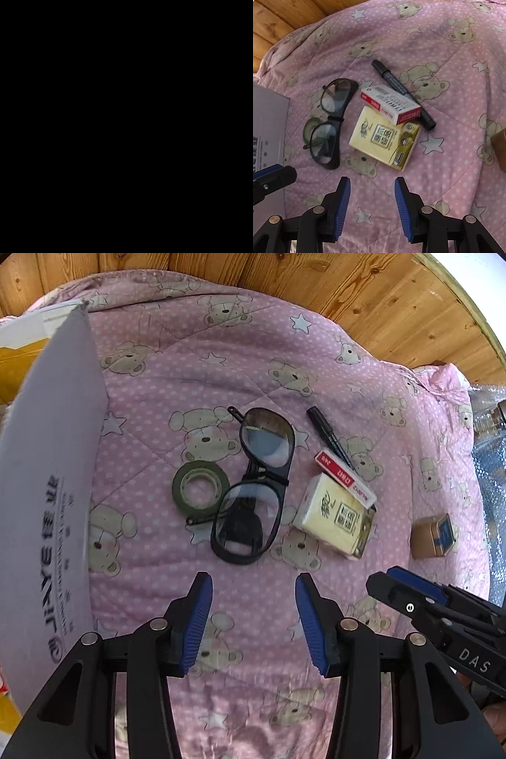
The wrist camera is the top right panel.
Need depth of the black marker located at 403,90 from the camera.

0.189m.

I need the actual distance from the cream tissue pack located at 385,139 to the red-and-white small box located at 390,104, not the on-screen one.

0.039m.

Quick one: depth of the surface at 336,60?

0.251m.

What's the depth to the cream tissue pack located at 385,139?

0.167m.

Estimate the camera's range to the red-and-white small box located at 390,104.

0.161m.

Estimate depth: the open cardboard box located at 256,127.

0.205m.

Of the two, the surface at 423,158 and the surface at 353,77, which is closest to the camera?

The surface at 423,158.

Estimate how far the black marker located at 403,90 lies from the open cardboard box located at 256,127 in the physical scene.

0.256m.

